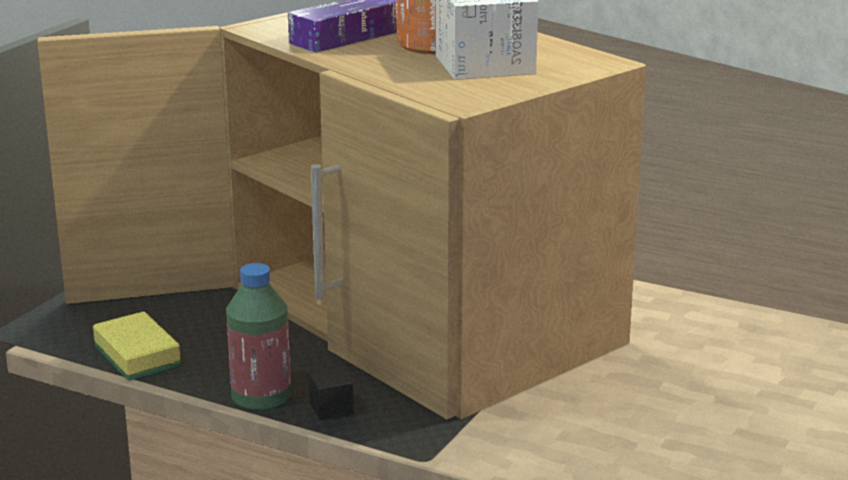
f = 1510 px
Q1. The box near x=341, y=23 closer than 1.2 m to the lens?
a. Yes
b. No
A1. b. No

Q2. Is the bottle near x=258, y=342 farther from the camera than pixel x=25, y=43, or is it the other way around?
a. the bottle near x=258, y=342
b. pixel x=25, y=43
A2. b. pixel x=25, y=43

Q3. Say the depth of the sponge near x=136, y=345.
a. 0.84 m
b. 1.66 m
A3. b. 1.66 m

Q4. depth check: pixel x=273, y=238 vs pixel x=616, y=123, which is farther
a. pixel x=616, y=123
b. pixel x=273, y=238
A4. b. pixel x=273, y=238

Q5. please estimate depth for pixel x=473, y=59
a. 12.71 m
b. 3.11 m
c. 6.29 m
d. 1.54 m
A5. d. 1.54 m

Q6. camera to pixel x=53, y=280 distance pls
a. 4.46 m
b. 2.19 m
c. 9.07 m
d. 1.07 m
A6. b. 2.19 m

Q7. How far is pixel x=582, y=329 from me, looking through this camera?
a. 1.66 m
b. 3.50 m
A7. a. 1.66 m

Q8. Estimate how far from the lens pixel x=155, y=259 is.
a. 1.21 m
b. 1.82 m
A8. b. 1.82 m

